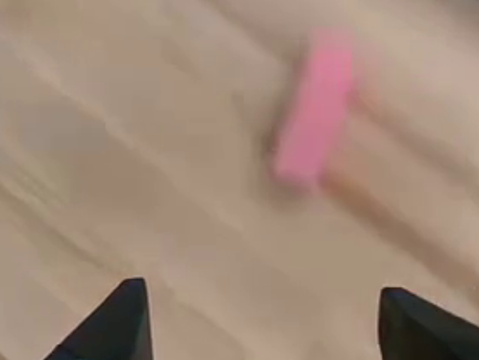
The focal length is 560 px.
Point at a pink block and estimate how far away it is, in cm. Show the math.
Position in the image: (325, 83)
Opposite edges: (294, 102), (343, 119)
Span in pixels = √((343 − 294)² + (119 − 102)²) = 52 px
Actual span ≈ 2.7 cm
Depth = focal length × actual span ÷ span in pixels = 560 × 2.7 ÷ 52 = 29.1 cm
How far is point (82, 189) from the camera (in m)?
0.32
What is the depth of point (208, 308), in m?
0.30
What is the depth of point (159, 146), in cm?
31.5
